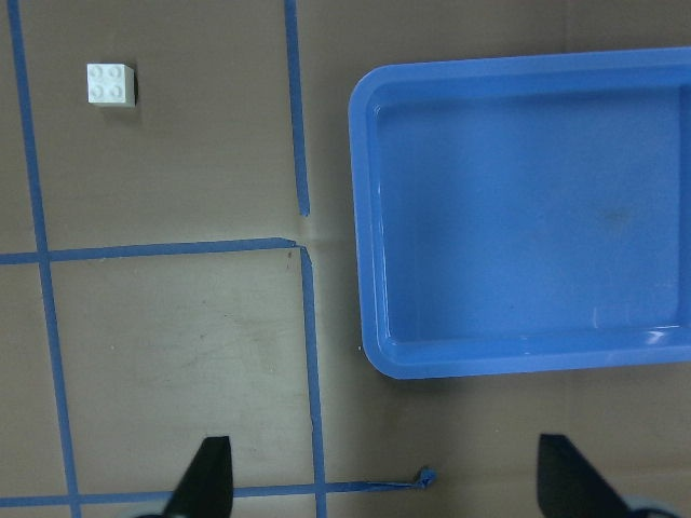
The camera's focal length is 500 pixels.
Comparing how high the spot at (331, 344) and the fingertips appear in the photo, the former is higher.
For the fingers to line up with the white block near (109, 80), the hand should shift 8 in left.
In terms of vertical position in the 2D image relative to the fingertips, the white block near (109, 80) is further up.
